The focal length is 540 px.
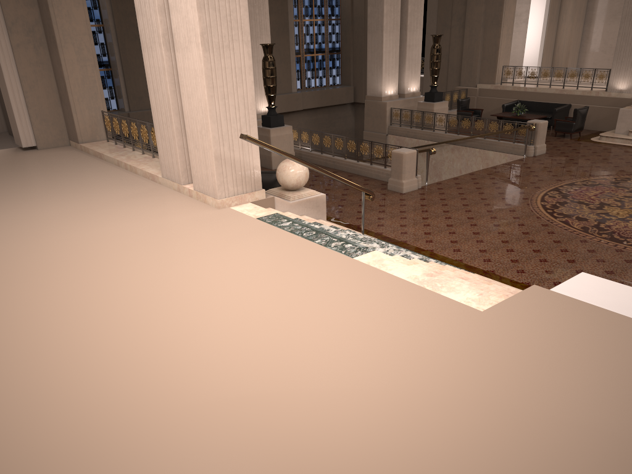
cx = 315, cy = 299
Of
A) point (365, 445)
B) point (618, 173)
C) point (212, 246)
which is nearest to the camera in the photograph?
point (365, 445)

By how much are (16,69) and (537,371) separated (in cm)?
1142

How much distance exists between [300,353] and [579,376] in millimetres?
1887

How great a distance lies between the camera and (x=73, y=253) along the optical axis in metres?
5.91

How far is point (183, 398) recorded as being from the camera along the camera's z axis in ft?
11.5

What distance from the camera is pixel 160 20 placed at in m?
6.97

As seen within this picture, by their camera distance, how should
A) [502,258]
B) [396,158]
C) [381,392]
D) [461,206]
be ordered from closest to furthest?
[381,392] → [502,258] → [461,206] → [396,158]

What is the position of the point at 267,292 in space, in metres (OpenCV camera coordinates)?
(-0.44, -0.06, 4.89)

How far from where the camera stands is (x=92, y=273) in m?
5.41

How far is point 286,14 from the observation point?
21288mm

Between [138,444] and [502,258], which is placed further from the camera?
[502,258]

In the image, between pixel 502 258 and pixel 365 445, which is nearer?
pixel 365 445

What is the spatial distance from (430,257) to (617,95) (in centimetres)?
1233

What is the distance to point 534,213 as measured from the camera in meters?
9.66

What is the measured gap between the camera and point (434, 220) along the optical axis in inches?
375

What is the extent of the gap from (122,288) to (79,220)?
2436mm

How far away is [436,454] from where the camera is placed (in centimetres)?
298

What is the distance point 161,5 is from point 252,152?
2124 millimetres

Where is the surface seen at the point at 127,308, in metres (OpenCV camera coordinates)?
(-1.63, 0.08, 4.69)

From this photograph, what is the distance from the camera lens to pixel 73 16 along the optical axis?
10.4m

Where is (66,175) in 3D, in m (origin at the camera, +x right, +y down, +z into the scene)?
(-4.25, -2.11, 9.25)

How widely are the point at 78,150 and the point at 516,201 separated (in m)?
8.88
